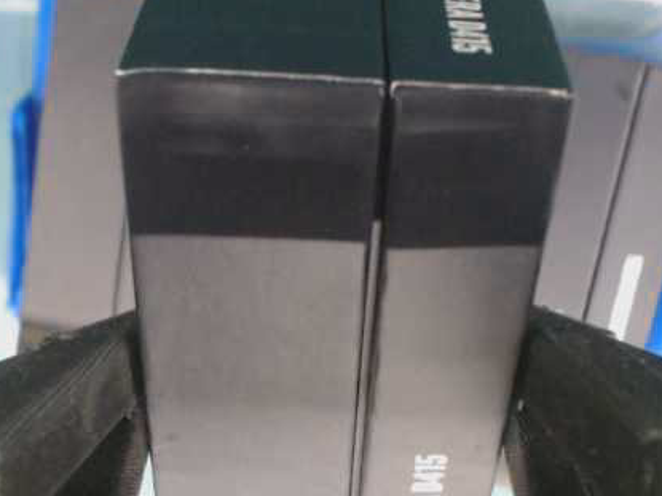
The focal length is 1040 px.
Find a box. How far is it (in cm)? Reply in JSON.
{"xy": [251, 75], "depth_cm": 10.3}
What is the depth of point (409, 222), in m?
0.11
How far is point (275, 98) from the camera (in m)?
0.10
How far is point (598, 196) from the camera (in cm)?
31.5
